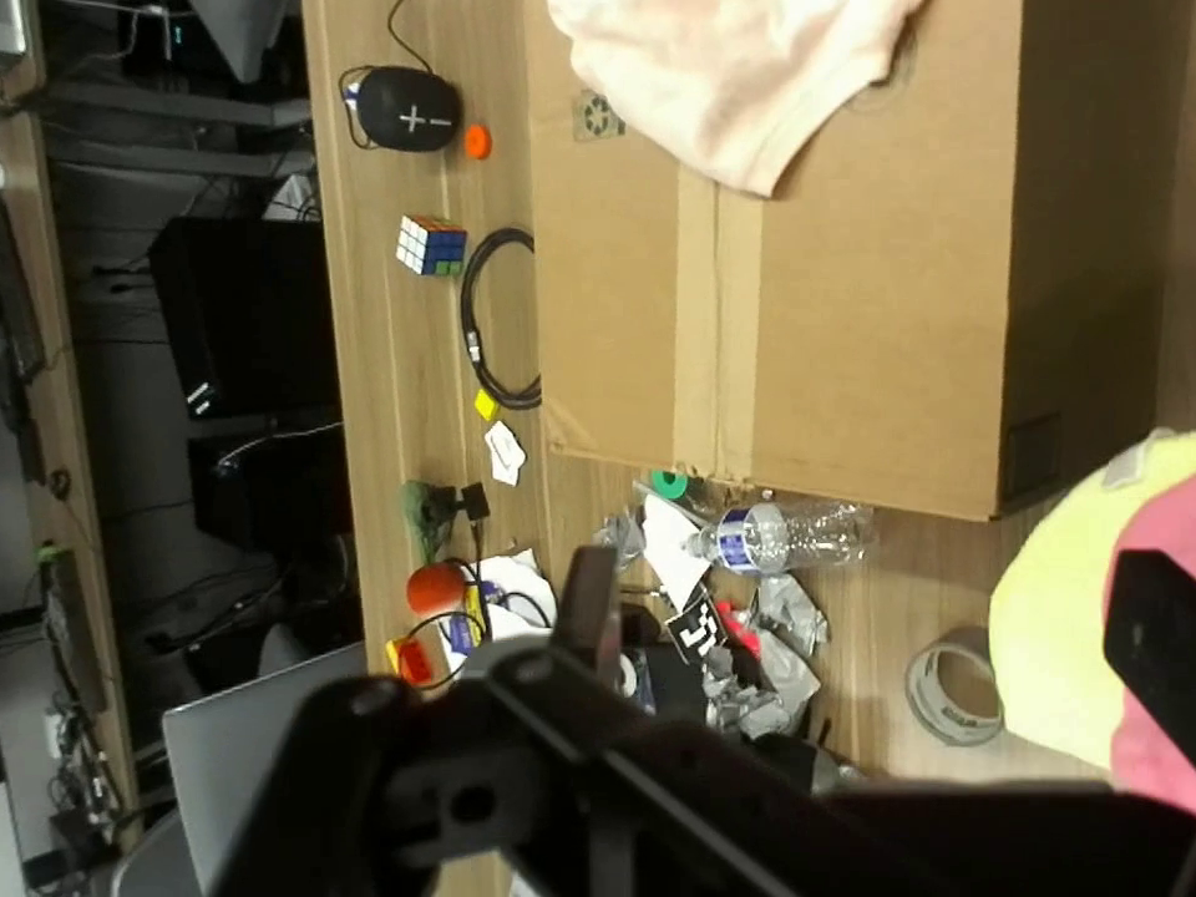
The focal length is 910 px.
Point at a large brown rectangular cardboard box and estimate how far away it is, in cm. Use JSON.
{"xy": [865, 338], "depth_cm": 49.0}
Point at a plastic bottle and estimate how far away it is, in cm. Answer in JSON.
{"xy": [770, 537], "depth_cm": 83.6}
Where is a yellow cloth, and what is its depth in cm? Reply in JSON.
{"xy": [1058, 683], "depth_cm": 35.0}
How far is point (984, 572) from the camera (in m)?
0.754
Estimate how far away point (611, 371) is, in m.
0.630
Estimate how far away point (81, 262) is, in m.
2.906
